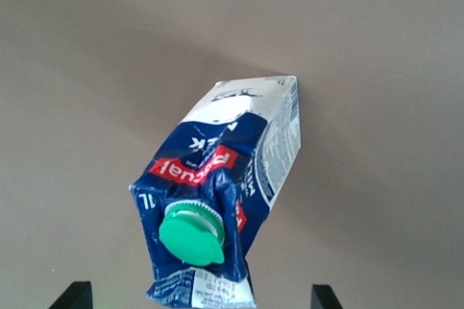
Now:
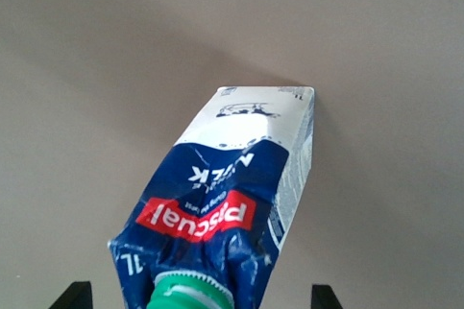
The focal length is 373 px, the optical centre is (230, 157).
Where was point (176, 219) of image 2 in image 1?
[179, 171]
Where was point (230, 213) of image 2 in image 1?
[216, 159]
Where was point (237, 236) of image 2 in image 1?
[221, 173]
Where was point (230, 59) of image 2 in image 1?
[224, 58]
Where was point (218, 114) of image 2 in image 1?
[213, 99]
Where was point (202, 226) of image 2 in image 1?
[199, 176]
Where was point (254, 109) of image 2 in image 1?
[241, 93]
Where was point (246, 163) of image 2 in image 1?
[231, 129]
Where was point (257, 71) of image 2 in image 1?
[248, 66]
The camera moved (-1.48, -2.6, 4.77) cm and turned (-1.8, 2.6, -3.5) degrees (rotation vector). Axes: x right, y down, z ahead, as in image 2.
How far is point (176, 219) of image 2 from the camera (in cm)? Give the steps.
In image 1: (179, 171)
Lens distortion: small
Without the rotation = (179, 171) rotated by (1.8, -2.6, 3.5) degrees = (161, 156)
Parallax in y = 156 - 219 = -63 px
Pixels from centre = 156 - 157 = -1 px
Depth = (focal length * move down - pixels from centre * move ahead) / parallax = (373 * (-2.6) - (-1) * 4.77) / (-63) = (-969.8 - (-4.77)) / (-63) = -965.03 / (-63) = 15.3 cm
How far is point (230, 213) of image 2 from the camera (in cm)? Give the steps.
In image 1: (216, 159)
Lens distortion: small
Without the rotation = (216, 159) rotated by (1.8, -2.6, 3.5) degrees = (199, 146)
Parallax in y = 146 - 213 = -67 px
Pixels from centre = 146 - 157 = -11 px
Depth = (focal length * move down - pixels from centre * move ahead) / parallax = (373 * (-2.6) - (-11) * 4.77) / (-67) = (-969.8 - (-52.47)) / (-67) = -917.33 / (-67) = 13.7 cm
